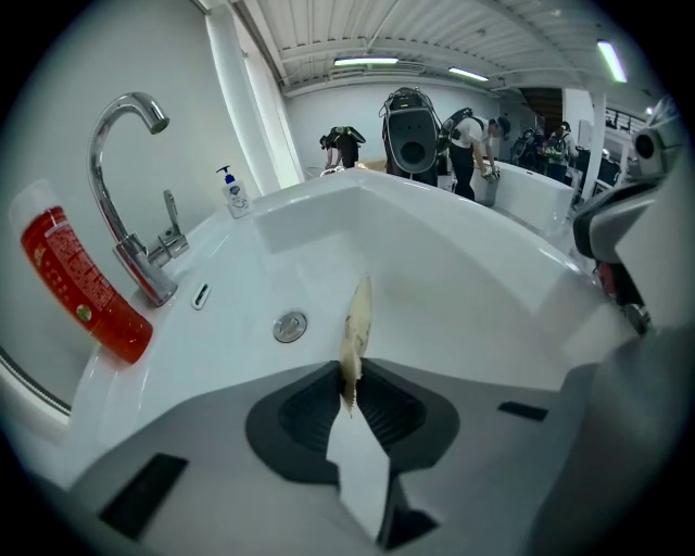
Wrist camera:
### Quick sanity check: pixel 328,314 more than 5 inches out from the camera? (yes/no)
Yes.

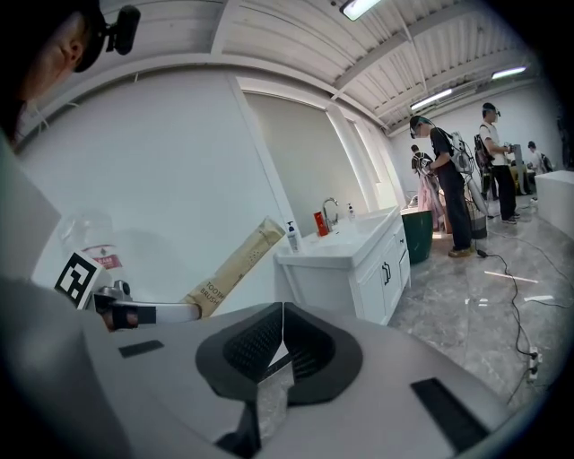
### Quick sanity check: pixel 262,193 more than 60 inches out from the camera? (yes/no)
No.

